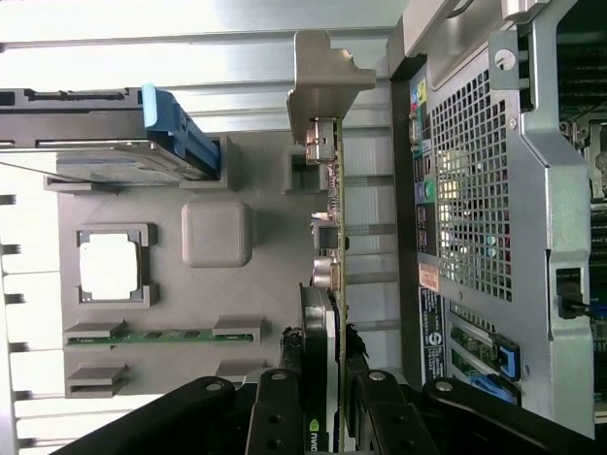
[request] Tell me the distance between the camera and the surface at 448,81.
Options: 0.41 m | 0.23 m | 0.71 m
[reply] 0.23 m
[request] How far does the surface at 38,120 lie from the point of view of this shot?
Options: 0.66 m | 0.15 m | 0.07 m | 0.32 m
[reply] 0.15 m
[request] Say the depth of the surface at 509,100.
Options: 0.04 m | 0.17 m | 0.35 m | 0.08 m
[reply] 0.17 m
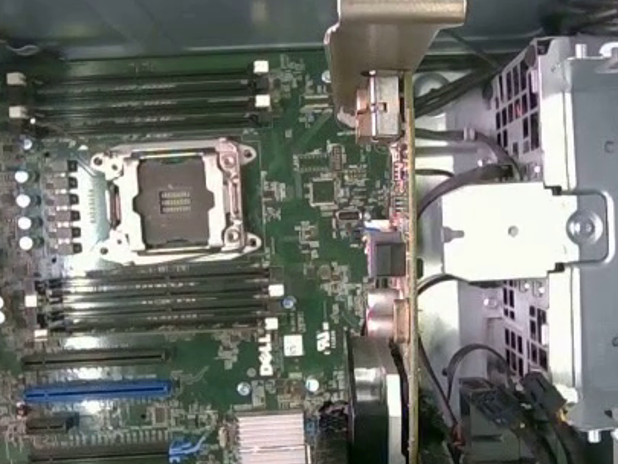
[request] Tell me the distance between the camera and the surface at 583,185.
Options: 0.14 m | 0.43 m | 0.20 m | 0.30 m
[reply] 0.30 m
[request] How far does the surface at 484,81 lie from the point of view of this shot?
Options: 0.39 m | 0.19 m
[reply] 0.39 m
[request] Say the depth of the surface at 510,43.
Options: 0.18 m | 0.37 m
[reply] 0.37 m
